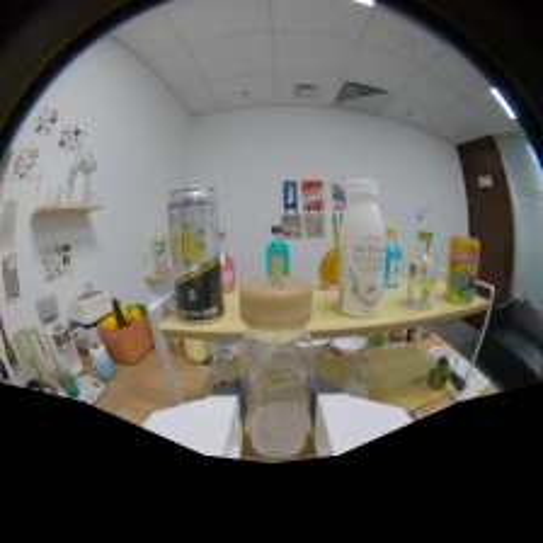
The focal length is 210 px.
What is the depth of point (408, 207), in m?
1.90
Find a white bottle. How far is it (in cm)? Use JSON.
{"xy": [362, 248], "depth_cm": 19.6}
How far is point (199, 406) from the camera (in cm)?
7.8
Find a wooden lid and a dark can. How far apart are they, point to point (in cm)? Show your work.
Wooden lid: pixel (277, 304), depth ~ 8.4 cm
Dark can: pixel (195, 253), depth ~ 19.8 cm
Difference in the image plane ~ 8.4 cm
Depth difference = 19.8 - 8.4 = 11.4 cm
Straight-line distance = sqrt(difference in the image plane**2 + depth difference**2) = sqrt(8.4**2 + 11.4**2) = 14.2 cm
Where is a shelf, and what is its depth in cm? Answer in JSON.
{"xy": [401, 318], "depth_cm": 19.8}
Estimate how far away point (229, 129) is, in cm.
183.0
